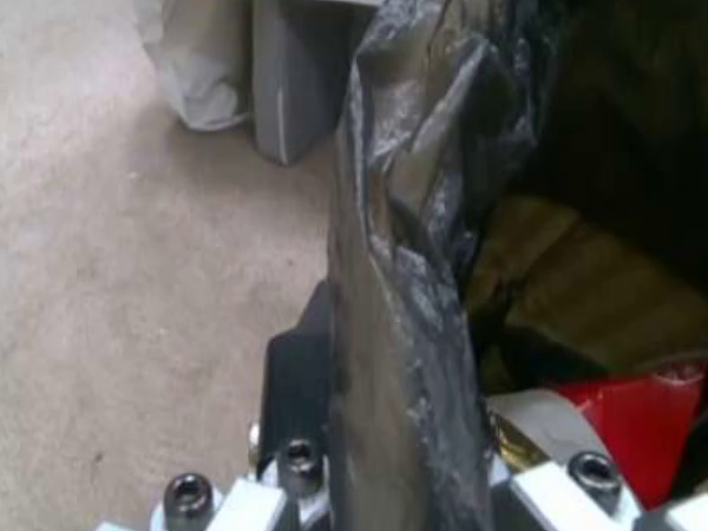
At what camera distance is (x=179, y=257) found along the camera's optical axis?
0.634m

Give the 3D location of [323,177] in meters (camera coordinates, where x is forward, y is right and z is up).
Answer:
(0.754, -0.040, 0.085)

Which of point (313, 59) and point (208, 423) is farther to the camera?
point (313, 59)

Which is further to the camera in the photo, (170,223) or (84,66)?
(84,66)

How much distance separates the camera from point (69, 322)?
1.828 feet

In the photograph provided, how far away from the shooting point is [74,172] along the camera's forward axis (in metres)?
0.723

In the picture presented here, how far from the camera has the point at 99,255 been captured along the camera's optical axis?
2.054ft

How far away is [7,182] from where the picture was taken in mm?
701

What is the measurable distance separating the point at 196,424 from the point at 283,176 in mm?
320

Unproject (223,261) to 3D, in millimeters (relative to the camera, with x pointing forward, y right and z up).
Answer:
(634, -145, 3)

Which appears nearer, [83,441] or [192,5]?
[83,441]

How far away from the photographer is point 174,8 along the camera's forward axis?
2.259ft

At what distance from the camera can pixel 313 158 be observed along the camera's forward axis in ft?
2.552

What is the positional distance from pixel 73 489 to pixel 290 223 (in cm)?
33.4

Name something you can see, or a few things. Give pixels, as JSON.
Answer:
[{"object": "red cup", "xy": [643, 415]}]

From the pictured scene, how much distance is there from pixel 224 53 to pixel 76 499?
0.468m

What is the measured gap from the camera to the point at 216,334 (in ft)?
1.852

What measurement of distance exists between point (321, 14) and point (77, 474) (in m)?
0.481
